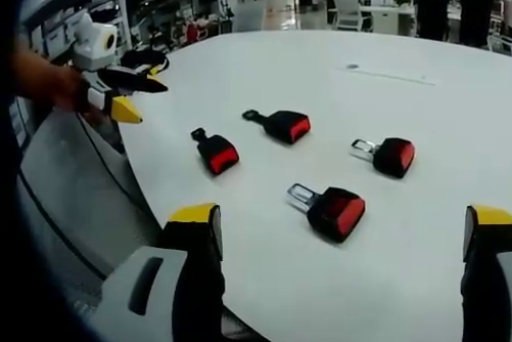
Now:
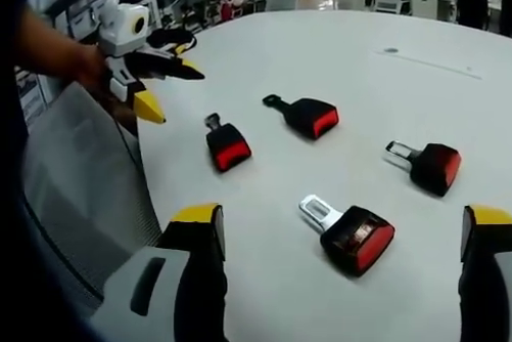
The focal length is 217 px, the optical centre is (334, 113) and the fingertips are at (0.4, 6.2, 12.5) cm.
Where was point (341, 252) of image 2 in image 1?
[326, 221]
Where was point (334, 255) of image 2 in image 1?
[319, 226]
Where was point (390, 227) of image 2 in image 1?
[361, 200]
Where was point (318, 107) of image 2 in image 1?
[292, 116]
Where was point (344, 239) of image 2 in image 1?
[326, 211]
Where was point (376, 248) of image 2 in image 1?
[353, 217]
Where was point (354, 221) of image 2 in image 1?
[332, 197]
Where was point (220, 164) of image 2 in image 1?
[213, 167]
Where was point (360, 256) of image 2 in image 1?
[340, 223]
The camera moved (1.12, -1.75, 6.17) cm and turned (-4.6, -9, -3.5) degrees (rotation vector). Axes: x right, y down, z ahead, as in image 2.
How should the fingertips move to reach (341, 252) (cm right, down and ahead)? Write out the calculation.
Same point in image 1: (326, 221)
Lens distortion: too large to triangulate
Estimated depth: about 14.8 cm
Right of the camera: about 0.6 cm
Down from the camera: about 11.2 cm
From the fingertips = (right, down, depth) - fingertips = (0.6, 11.2, 14.8) - (0.4, 6.2, 12.5) = (0.2, 5.0, 2.3) cm
Between the fingers? no
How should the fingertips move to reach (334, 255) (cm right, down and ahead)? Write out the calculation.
Same point in image 1: (319, 226)
Lens distortion: too large to triangulate
Estimated depth: about 15.4 cm
Right of the camera: about 0.0 cm
Down from the camera: about 12.0 cm
From the fingertips = (right, down, depth) - fingertips = (0.0, 12.0, 15.4) - (0.4, 6.2, 12.5) = (-0.4, 5.8, 2.9) cm
Between the fingers? no
